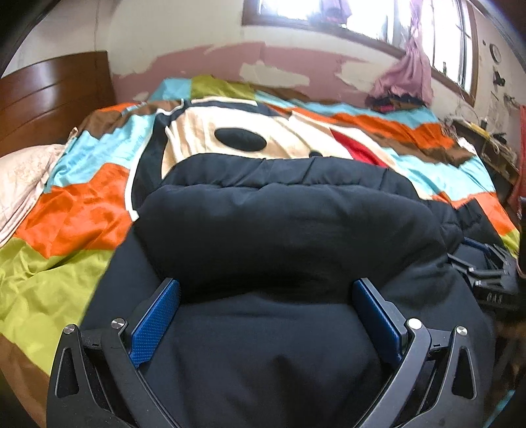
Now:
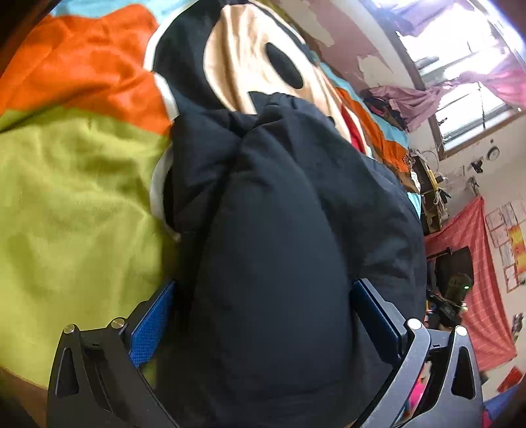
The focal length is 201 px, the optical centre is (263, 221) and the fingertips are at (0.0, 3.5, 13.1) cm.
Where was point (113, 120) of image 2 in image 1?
[109, 252]
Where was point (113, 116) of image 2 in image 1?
[109, 249]
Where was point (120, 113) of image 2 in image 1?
[111, 246]
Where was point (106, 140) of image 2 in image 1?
[106, 264]
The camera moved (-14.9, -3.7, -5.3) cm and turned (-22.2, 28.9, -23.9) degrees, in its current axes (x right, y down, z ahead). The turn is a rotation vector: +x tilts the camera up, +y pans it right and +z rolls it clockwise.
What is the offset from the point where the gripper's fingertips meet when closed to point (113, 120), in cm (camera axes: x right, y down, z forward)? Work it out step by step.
In image 1: (109, 252)
Lens distortion: too large to triangulate
Depth by eye ≈ 12.8 cm
Right of the camera ≈ -13.8 cm
Down from the camera ≈ -9.2 cm
Offset = (right, down, depth) − fingertips = (-13.8, -9.2, 12.8) − (0.0, 3.5, 13.1) = (-13.8, -12.7, -0.3) cm
Between the fingers? no
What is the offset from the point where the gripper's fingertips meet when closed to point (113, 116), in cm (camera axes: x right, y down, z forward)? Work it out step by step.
In image 1: (109, 249)
Lens distortion: too large to triangulate
Depth by eye ≈ 12.7 cm
Right of the camera ≈ -13.7 cm
Down from the camera ≈ -9.6 cm
Offset = (right, down, depth) − fingertips = (-13.7, -9.6, 12.7) − (0.0, 3.5, 13.1) = (-13.7, -13.1, -0.4) cm
Between the fingers? no
